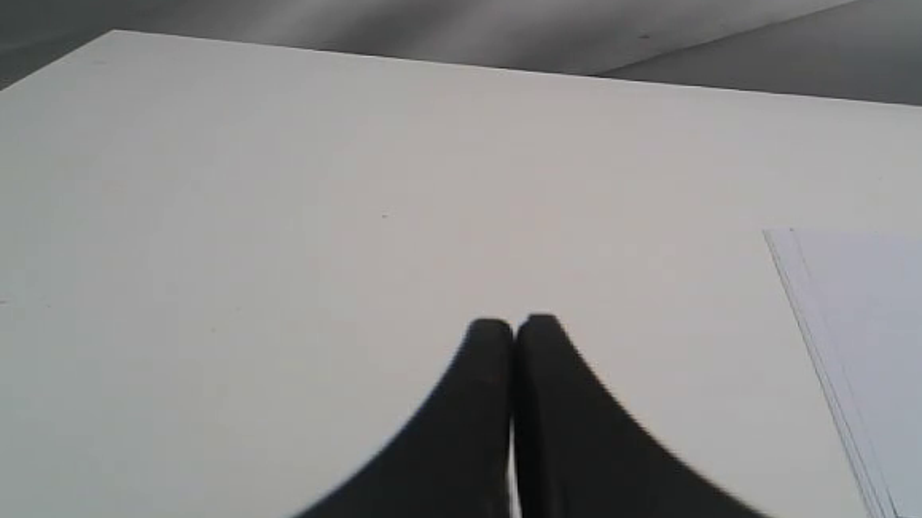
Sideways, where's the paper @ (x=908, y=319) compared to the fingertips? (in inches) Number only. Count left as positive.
-8.4

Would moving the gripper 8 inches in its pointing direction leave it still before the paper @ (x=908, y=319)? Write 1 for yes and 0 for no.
1

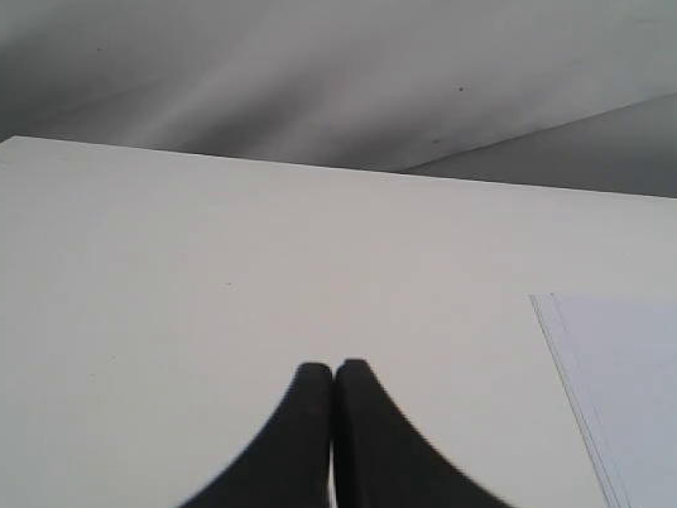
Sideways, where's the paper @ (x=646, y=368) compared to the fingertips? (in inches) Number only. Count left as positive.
-8.3

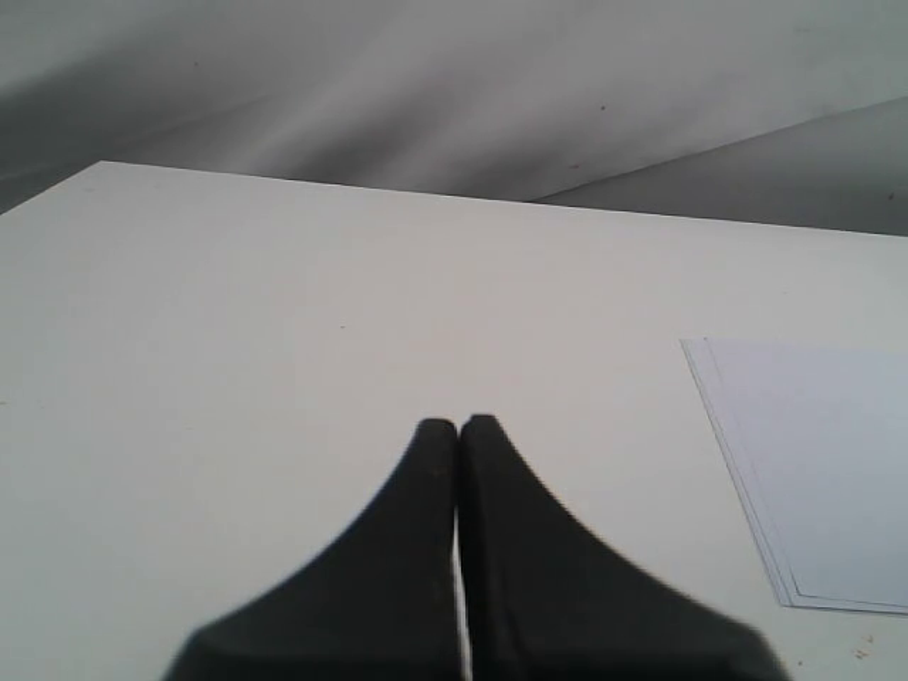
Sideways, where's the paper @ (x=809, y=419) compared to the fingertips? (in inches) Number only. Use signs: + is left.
-8.4

